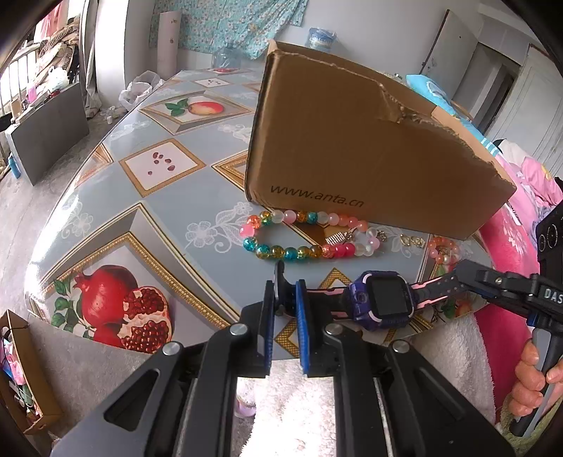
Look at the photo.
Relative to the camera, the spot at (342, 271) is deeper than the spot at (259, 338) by 82 mm.
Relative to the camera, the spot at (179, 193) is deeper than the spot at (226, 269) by 27 mm.
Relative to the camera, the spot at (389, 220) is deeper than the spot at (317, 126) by 75 mm.
